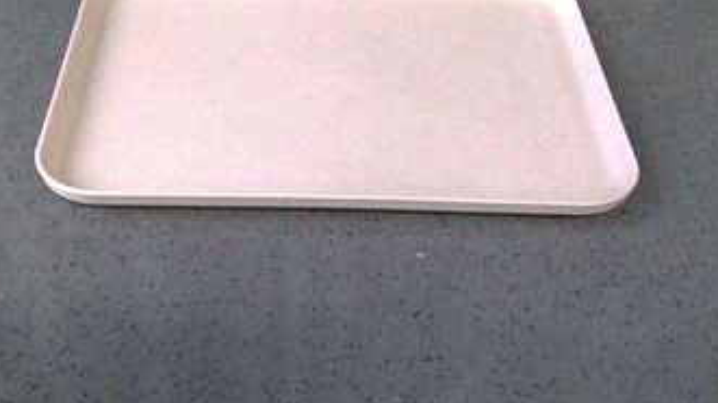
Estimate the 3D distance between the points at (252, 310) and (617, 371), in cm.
16.4
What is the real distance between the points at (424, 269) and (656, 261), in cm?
11.6
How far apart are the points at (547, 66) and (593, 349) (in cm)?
21.7
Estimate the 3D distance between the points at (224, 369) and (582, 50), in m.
0.32
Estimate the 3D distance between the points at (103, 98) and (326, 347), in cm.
21.8
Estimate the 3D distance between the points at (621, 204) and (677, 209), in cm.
2.9
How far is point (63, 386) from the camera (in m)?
0.36
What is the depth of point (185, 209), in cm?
43.5
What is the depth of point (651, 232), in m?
0.43
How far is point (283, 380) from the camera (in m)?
0.36
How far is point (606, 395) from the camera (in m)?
0.36
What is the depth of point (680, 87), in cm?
50.4
